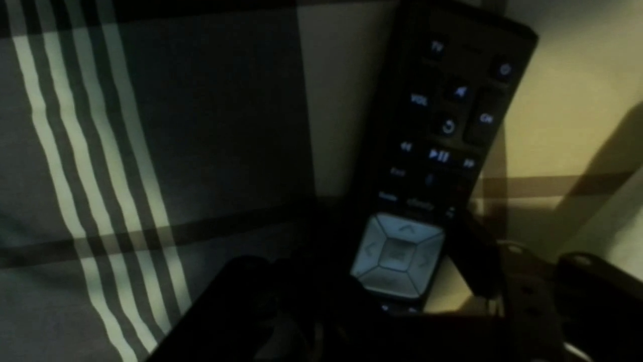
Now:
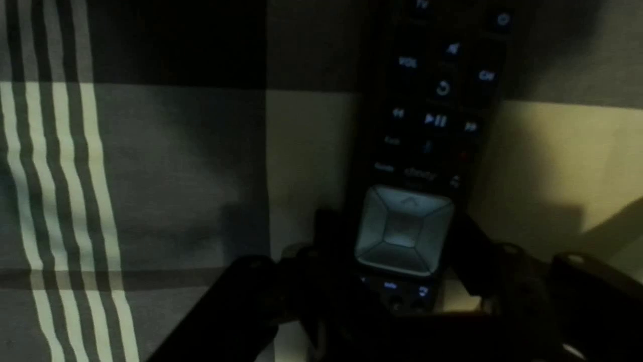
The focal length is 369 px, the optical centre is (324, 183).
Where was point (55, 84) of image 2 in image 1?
[75, 30]
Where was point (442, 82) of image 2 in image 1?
moved
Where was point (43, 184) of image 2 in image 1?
[74, 144]
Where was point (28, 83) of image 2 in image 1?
[46, 34]
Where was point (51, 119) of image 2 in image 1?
[76, 70]
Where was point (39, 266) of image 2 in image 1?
[82, 234]
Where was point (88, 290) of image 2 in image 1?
[136, 253]
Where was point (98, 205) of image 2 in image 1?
[136, 158]
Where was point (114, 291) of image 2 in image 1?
[164, 250]
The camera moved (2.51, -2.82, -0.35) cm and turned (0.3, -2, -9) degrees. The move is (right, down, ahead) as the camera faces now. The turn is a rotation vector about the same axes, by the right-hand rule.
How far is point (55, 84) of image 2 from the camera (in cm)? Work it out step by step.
In image 1: (75, 30)
Lens distortion: small
With the camera's turn undone = (75, 30) rotated by (-0.3, 2, 9) degrees = (120, 0)
Shift in y = 0 − 84 = -84 px
Pixels from centre = 0 − 183 = -183 px
Depth = (focal length × move down − pixels from centre × move ahead) ÷ shift = (369 × (-2.82) − (-183) × (-0.35)) ÷ (-84) = (-1040.58 − 64.05) ÷ (-84) = -1104.63 ÷ (-84) = 13.2 cm
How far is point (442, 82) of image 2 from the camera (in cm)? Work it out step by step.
In image 1: it moved, so can't triangulate
Depth ≈ 11.9 cm
